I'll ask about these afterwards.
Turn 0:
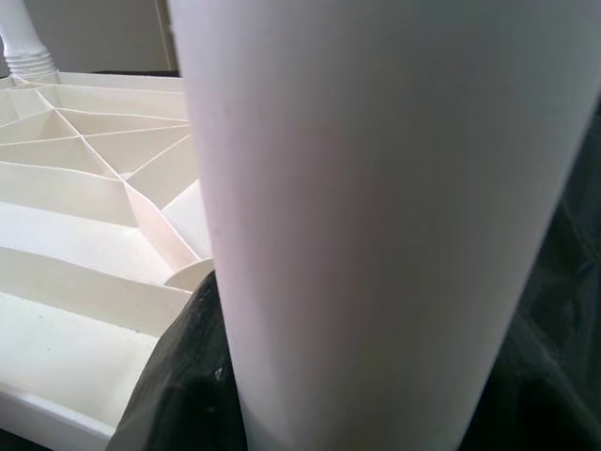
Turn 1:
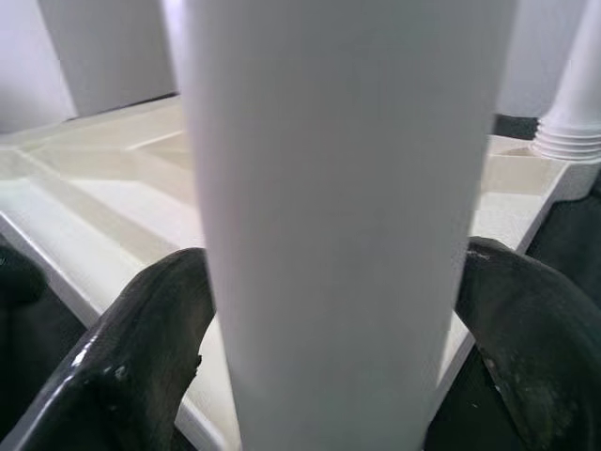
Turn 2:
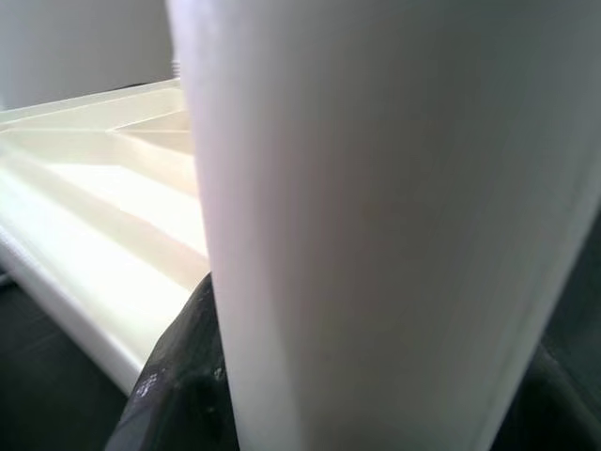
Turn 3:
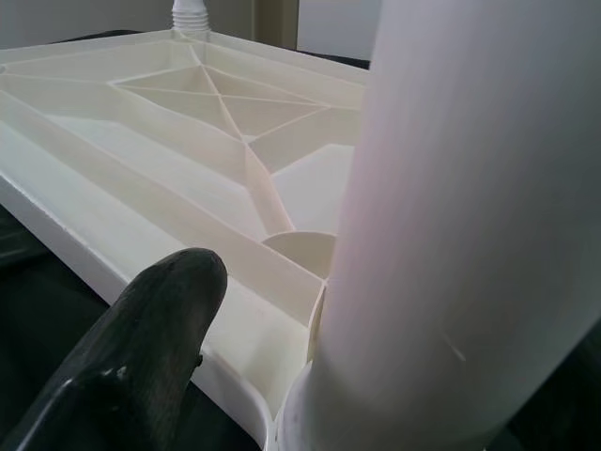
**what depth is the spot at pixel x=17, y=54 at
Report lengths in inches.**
~10.4 in.

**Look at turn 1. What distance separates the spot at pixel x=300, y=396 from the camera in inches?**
~2.8 in.

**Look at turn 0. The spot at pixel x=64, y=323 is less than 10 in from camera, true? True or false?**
True.

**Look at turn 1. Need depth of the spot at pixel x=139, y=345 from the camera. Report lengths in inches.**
~2.6 in.

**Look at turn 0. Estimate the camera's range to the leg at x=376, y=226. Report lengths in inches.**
~2.0 in.

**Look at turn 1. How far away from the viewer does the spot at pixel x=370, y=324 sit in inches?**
~2.5 in.

